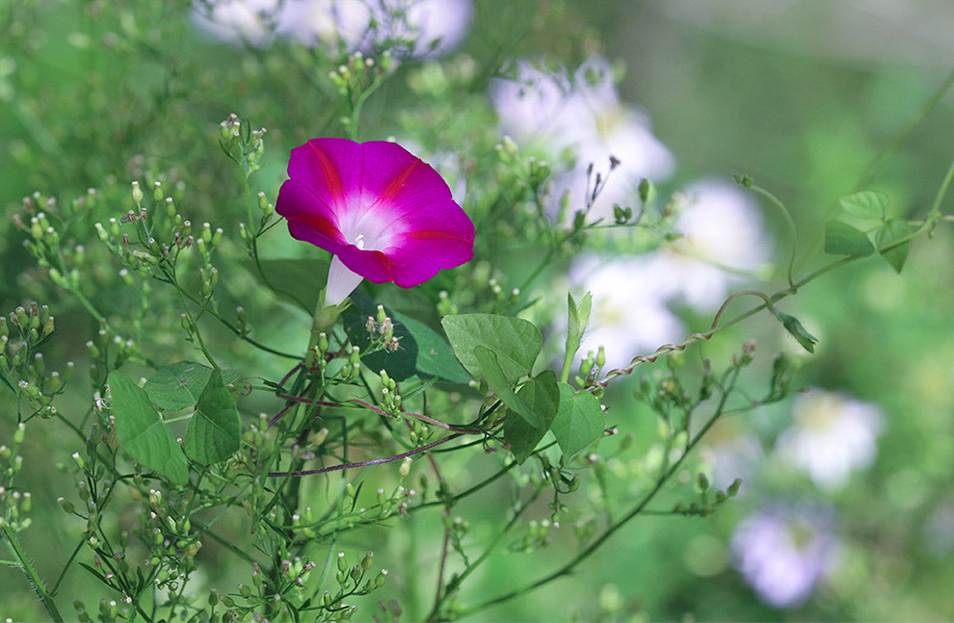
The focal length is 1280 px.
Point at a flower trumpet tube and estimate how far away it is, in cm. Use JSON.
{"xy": [373, 215], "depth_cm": 33.1}
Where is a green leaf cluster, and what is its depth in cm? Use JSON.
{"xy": [524, 388], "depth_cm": 30.5}
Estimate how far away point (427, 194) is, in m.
0.328
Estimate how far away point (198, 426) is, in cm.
29.9
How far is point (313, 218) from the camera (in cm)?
30.9
